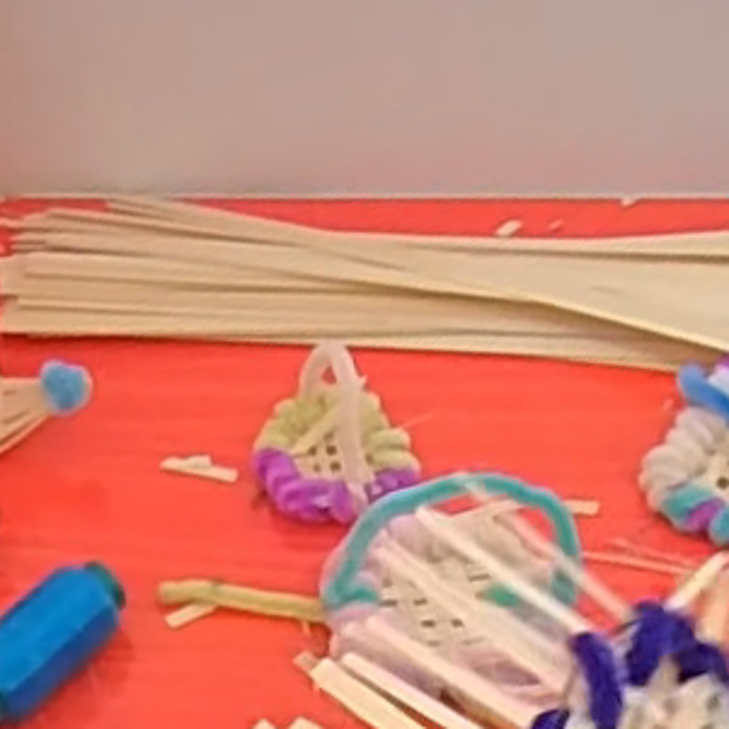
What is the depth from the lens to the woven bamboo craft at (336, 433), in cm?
48.3
